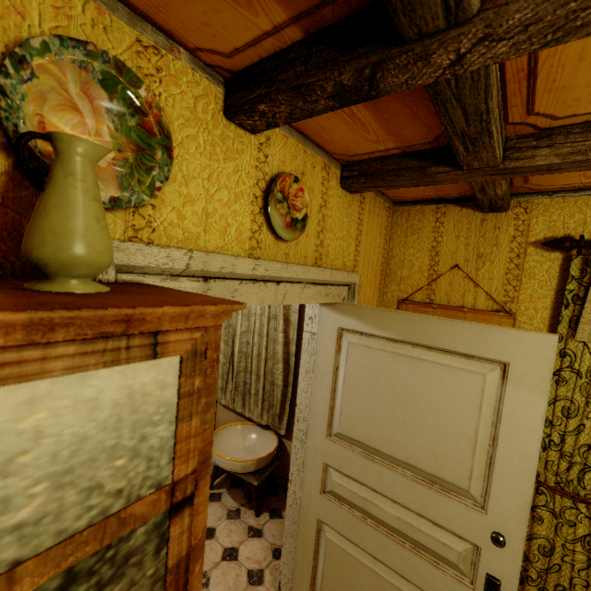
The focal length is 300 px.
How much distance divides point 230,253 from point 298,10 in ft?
2.41

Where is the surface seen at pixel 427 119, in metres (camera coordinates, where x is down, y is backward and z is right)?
(-0.70, -1.17, 0.52)

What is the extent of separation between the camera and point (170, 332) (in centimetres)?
48

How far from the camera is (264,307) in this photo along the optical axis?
125 inches

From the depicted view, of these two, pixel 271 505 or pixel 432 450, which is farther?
pixel 271 505

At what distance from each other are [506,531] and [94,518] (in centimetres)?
161

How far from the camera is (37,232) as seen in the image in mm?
487

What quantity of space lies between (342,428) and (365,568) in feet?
2.48

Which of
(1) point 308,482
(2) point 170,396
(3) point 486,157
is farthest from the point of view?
(1) point 308,482

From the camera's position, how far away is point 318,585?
1.86 metres

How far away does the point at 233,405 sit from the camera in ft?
11.1

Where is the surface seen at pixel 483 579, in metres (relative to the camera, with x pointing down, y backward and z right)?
(1.26, -1.31, 0.84)

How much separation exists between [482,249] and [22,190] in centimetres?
236

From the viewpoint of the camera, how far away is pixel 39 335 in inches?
13.6

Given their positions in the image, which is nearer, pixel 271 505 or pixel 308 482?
pixel 308 482

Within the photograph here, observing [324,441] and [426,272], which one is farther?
[426,272]

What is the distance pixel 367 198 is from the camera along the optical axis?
2039 mm

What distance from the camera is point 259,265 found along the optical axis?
3.87 feet

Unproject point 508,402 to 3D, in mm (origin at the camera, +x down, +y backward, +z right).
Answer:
(454, -1259, 907)

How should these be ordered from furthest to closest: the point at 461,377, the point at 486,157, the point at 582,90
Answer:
the point at 461,377, the point at 486,157, the point at 582,90

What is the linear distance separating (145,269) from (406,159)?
134cm

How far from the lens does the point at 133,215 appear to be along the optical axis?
0.85 meters

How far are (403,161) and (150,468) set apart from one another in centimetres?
162
